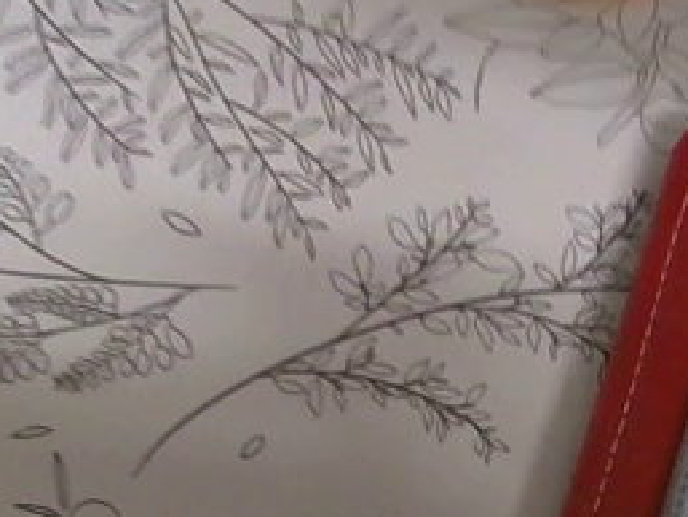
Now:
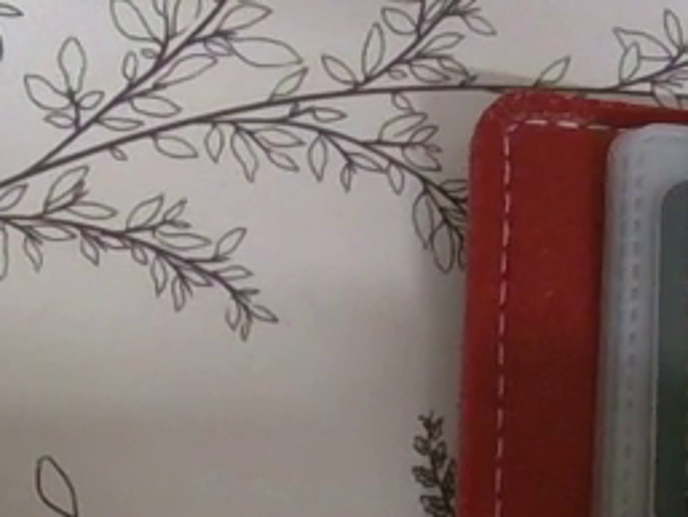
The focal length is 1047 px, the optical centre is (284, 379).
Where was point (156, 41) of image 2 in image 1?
[420, 250]
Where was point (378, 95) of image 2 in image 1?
[573, 293]
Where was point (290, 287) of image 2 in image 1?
[517, 427]
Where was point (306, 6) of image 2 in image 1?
[522, 229]
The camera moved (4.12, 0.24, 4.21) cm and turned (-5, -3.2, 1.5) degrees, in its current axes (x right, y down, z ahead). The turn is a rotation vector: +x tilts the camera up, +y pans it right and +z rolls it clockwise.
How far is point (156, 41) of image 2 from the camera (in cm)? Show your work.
Same point in image 1: (420, 250)
Lens distortion: small
Without the rotation = (420, 250) rotated by (5, 3.2, -1.5) degrees = (478, 150)
Disparity in x = 478 - 156 = 322 px
Pixels from centre = 478 - 284 = 194 px
Depth = (focal length * move right - pixels from centre * move ahead) / disparity = (1047 * 4.12 - 194 * 4.21) / 322 = (4313.64 - 816.74) / 322 = 3496.9 / 322 = 10.9 cm
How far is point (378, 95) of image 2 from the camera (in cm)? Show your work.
Same point in image 1: (573, 293)
Lens distortion: small
Without the rotation = (573, 293) rotated by (5, 3.2, -1.5) degrees = (637, 189)
Disparity in x = 637 - 378 = 259 px
Pixels from centre = 637 - 284 = 353 px
Depth = (focal length * move right - pixels from centre * move ahead) / disparity = (1047 * 4.12 - 353 * 4.21) / 259 = (4313.64 - 1486.13) / 259 = 2827.51 / 259 = 10.9 cm
